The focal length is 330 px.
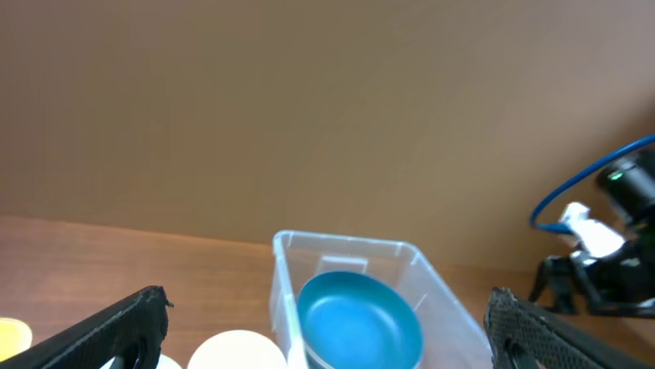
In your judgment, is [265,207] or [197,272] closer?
[197,272]

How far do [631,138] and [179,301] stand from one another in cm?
102.4

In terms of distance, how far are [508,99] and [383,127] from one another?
10.35 inches

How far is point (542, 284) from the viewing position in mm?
412

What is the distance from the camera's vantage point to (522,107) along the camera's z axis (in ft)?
2.225

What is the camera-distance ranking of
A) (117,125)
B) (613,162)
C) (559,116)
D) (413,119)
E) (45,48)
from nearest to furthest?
(613,162)
(45,48)
(117,125)
(413,119)
(559,116)

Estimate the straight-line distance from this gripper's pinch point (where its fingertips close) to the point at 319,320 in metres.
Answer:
0.470

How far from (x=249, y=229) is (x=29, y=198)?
1.279ft

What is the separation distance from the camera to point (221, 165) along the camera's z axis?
2.047ft

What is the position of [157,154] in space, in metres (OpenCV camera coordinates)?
(-0.308, -0.056, 0.593)

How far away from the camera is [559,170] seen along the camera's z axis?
777 millimetres

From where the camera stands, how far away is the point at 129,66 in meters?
0.517

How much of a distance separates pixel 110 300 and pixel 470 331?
532mm

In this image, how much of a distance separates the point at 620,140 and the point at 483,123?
14.70 inches

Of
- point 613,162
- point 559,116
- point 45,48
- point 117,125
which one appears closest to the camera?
point 613,162

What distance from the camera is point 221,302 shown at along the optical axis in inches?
21.65

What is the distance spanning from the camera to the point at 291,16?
0.525m

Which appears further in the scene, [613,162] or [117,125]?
[117,125]

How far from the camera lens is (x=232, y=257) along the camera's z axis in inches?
26.06

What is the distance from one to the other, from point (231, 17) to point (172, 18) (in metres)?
0.087

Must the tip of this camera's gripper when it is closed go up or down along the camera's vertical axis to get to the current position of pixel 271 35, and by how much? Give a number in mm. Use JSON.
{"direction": "up", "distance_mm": 276}

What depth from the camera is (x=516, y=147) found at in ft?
2.373

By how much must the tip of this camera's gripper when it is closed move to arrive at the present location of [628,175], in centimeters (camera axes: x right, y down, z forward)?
(32.3, -4.4, 25.7)

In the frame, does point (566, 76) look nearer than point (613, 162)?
No

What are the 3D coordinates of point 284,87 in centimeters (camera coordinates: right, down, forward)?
(-7.8, -17.1, 57.9)

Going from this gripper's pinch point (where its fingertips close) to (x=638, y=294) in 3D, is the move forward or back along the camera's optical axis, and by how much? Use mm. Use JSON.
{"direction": "forward", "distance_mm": 254}

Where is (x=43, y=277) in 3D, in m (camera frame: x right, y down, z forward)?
(-0.436, 0.140, 0.502)
